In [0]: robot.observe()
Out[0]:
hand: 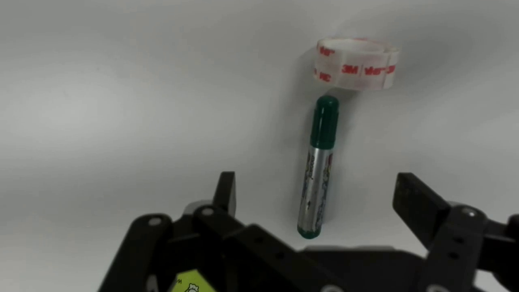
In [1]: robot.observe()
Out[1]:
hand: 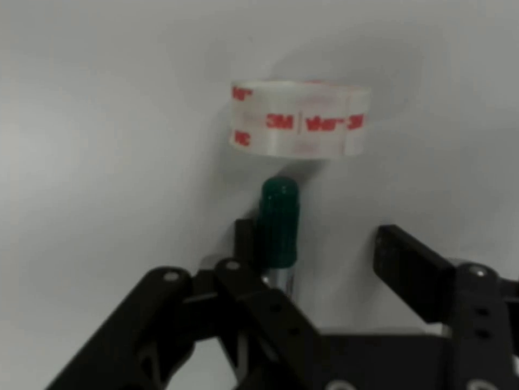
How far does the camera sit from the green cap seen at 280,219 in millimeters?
~155 millimeters
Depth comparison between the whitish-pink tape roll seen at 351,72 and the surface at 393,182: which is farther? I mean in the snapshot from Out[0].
the surface at 393,182
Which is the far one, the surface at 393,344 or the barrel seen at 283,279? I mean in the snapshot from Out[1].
the barrel seen at 283,279
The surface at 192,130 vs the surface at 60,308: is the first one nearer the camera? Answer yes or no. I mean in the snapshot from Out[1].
yes
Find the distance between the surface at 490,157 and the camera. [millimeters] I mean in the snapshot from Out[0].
~220 millimeters
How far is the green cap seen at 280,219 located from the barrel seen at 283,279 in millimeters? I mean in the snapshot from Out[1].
~25 millimeters
